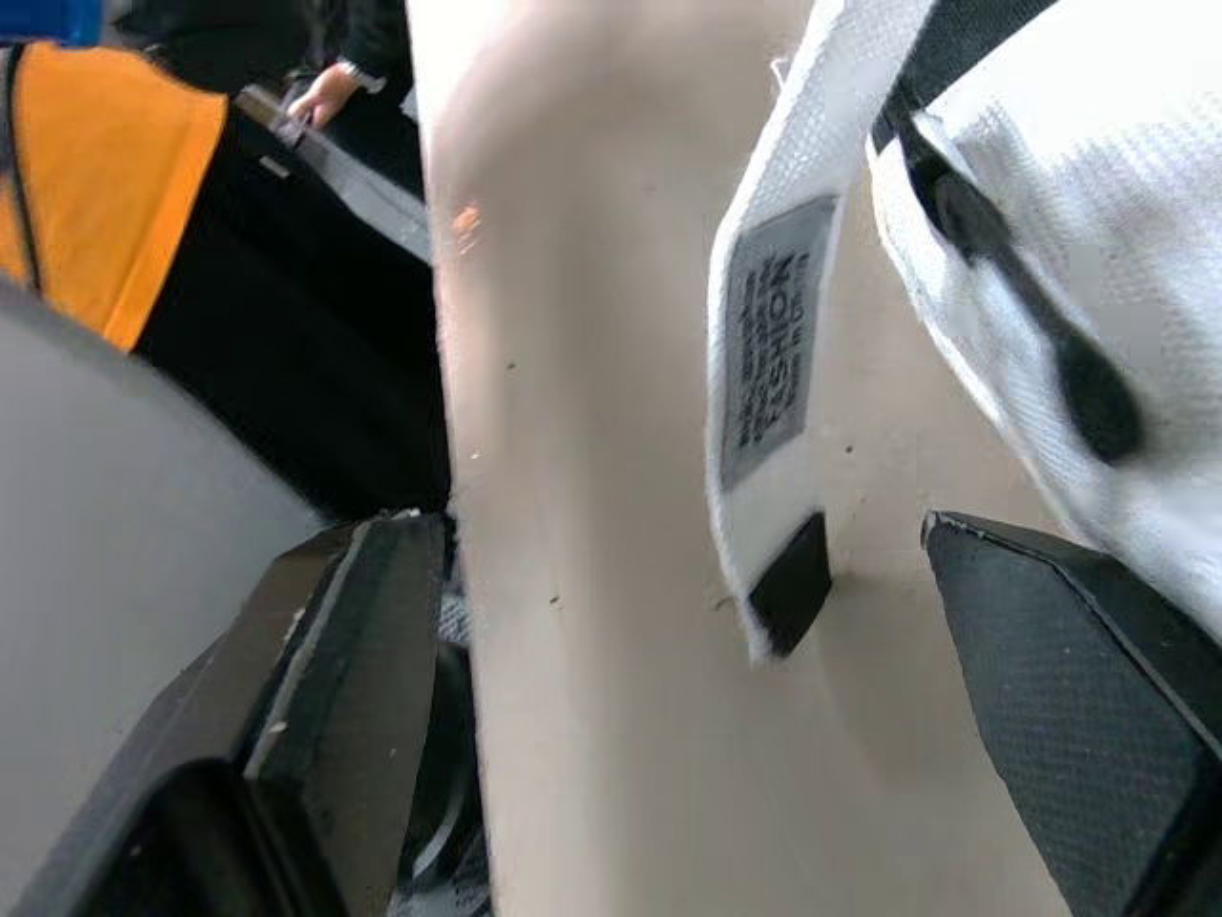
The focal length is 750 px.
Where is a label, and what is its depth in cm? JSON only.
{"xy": [778, 256], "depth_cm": 8.7}
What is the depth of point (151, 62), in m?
0.242
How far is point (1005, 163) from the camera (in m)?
0.084
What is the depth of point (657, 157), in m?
0.201
